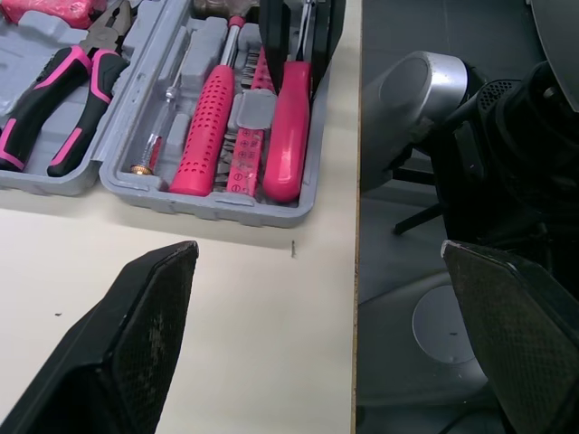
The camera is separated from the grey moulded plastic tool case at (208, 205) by 19 cm.
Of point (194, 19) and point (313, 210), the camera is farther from point (194, 19).
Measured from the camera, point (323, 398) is 17 cm away.
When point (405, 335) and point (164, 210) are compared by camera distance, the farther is point (405, 335).
